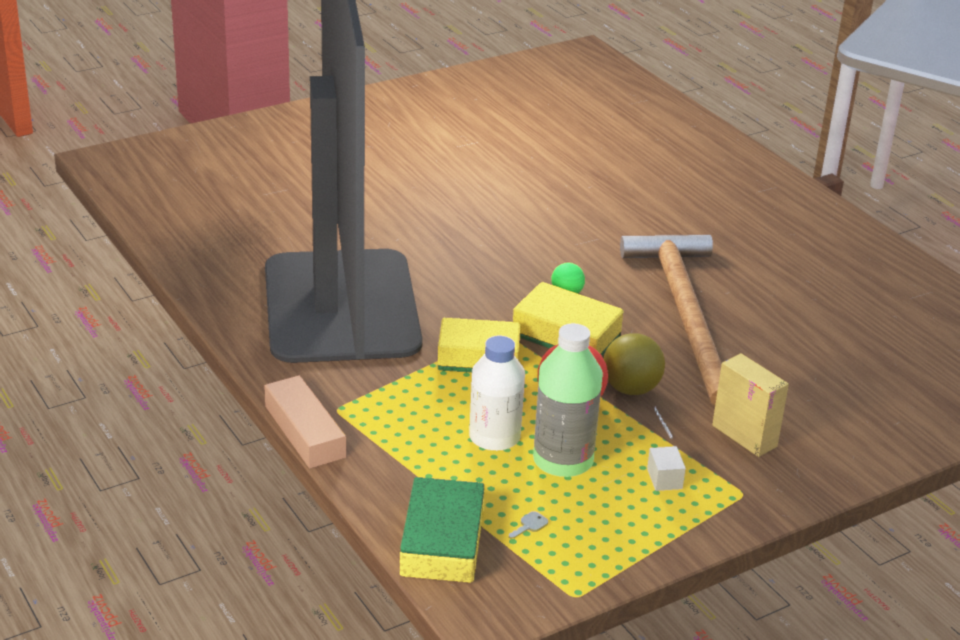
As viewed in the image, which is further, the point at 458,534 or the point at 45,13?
the point at 45,13

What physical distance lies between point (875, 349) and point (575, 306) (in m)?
0.347

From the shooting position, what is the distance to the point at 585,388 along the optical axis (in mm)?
1584

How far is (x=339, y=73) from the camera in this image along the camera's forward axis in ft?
5.441

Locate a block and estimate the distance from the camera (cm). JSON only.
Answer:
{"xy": [666, 468], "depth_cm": 161.7}

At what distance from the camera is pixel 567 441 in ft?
5.303

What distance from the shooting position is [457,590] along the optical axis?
1499 mm

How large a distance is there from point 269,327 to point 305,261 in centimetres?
14.3

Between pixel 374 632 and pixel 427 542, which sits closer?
pixel 427 542

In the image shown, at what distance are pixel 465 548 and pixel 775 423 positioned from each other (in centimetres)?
37.8

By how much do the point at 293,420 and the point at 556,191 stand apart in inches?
24.47

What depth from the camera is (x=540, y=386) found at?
1606mm

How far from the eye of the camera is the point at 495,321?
1809 millimetres

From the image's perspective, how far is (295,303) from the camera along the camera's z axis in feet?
6.122

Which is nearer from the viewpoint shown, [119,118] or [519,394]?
[519,394]

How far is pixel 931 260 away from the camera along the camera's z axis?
2024mm

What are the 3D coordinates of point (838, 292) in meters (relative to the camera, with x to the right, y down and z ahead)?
(0.431, -0.033, 1.953)

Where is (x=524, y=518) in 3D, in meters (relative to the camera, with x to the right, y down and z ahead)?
(0.043, 0.193, 1.581)
